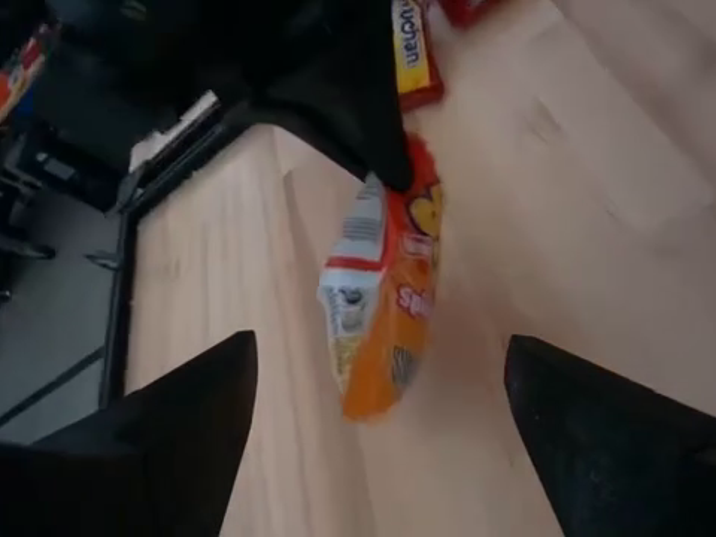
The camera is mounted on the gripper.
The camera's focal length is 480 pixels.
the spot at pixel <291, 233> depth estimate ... 447 mm
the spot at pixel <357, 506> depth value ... 300 mm
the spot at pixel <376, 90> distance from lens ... 178 mm
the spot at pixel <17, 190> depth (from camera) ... 3432 mm
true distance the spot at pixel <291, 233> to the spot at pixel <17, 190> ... 3882 mm
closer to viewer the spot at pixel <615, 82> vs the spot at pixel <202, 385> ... The spot at pixel <202, 385>
